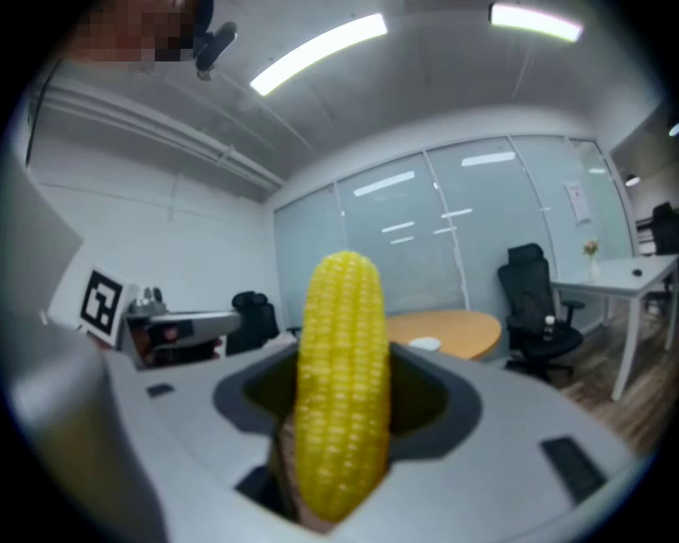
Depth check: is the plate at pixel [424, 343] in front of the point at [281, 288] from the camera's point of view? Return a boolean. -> True
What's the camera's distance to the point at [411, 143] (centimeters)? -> 148.6 cm
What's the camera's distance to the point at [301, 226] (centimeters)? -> 208.5 cm
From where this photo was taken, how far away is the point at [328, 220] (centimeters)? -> 190.9 cm
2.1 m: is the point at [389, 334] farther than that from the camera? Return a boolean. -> False
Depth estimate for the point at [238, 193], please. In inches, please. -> 80.5 in
